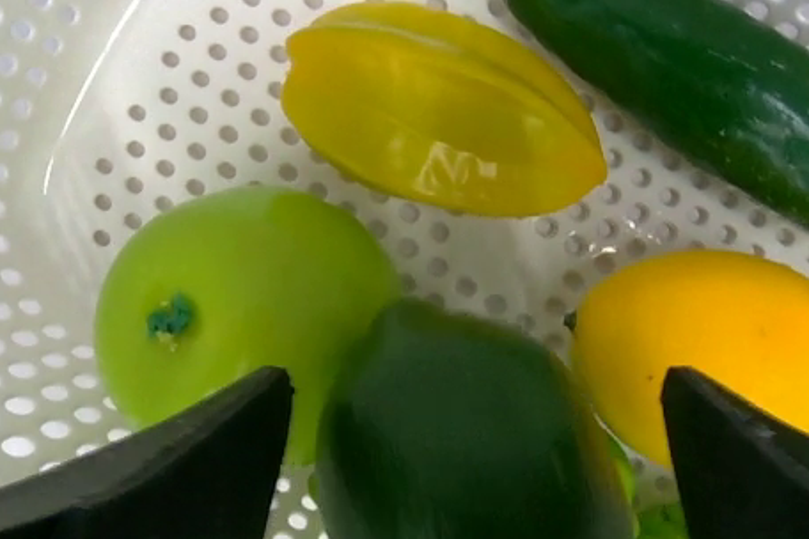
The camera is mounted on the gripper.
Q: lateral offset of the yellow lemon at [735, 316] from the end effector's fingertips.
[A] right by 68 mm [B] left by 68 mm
[A] right by 68 mm
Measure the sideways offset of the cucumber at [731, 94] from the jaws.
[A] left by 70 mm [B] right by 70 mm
[B] right by 70 mm
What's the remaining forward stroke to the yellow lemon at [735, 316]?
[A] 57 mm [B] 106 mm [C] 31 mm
[C] 31 mm
